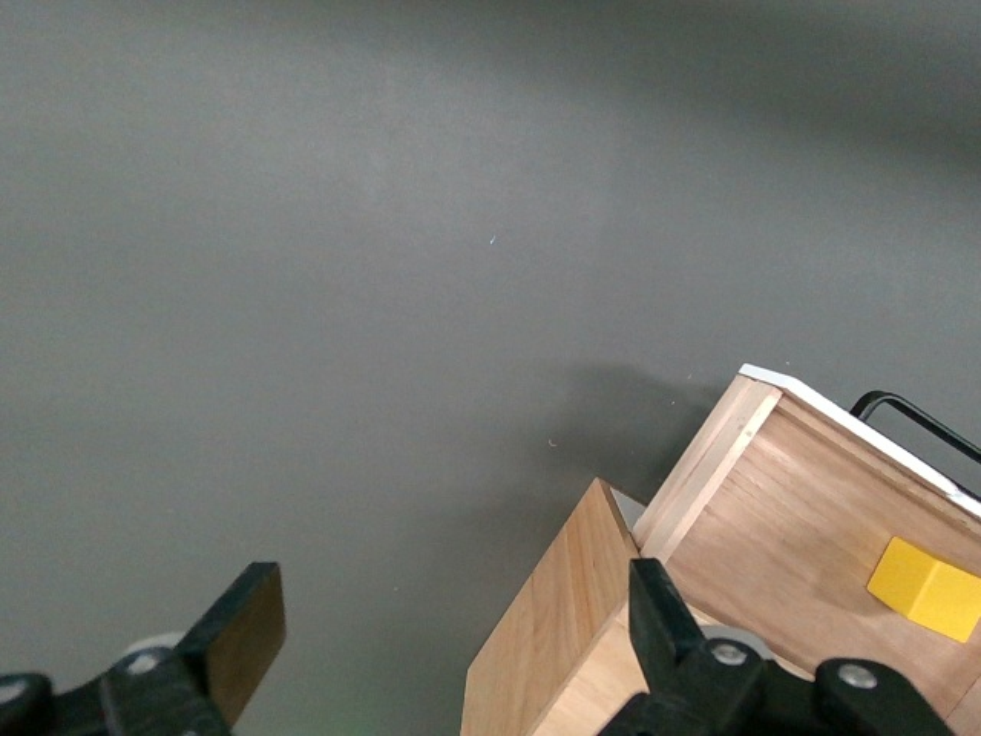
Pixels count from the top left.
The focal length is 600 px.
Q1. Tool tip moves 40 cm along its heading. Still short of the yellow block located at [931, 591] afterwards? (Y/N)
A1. N

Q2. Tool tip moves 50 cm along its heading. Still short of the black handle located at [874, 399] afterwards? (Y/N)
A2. N

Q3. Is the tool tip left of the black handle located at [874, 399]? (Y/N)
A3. Y

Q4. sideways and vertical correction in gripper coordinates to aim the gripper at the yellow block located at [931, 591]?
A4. Move the gripper 32.5 cm right and 11.7 cm down.

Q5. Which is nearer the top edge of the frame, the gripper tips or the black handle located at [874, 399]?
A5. The black handle located at [874, 399] is closer to the top edge than the gripper tips.

